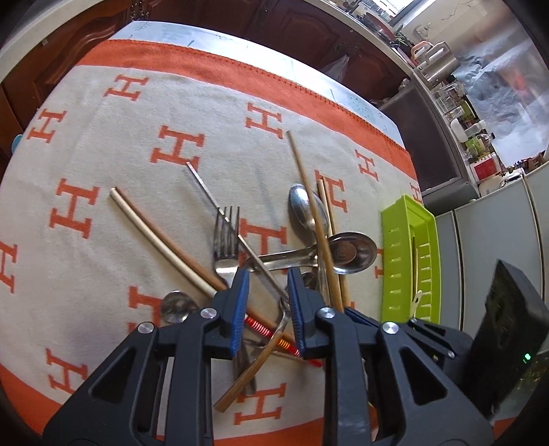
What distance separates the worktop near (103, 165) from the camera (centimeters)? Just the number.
14.0
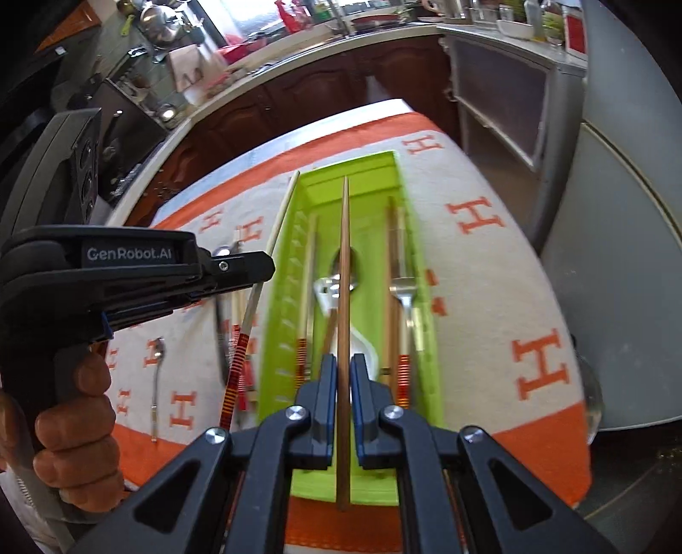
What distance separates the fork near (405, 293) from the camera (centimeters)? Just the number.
20.1
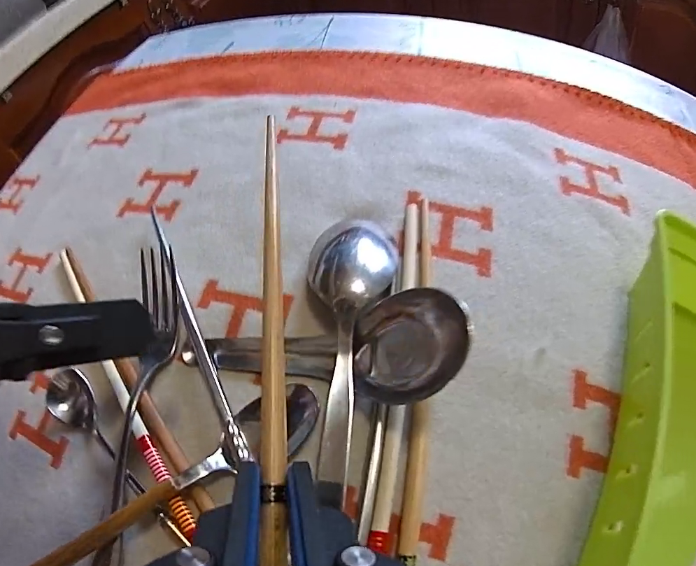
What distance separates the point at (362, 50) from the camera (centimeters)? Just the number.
33.1
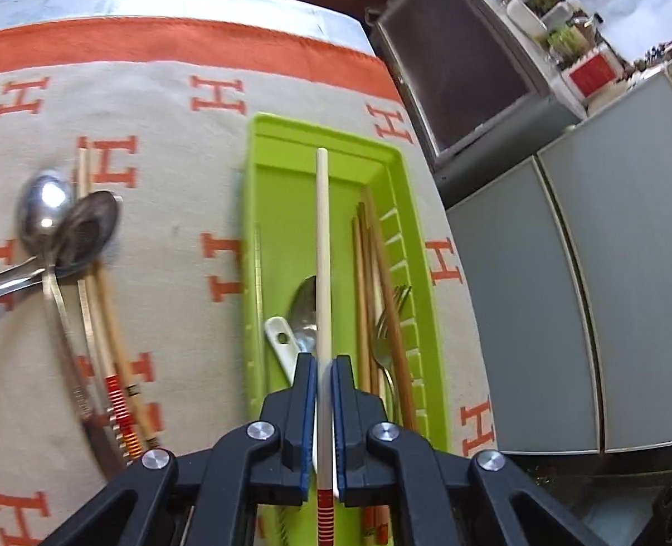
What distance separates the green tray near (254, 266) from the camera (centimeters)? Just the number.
16.6
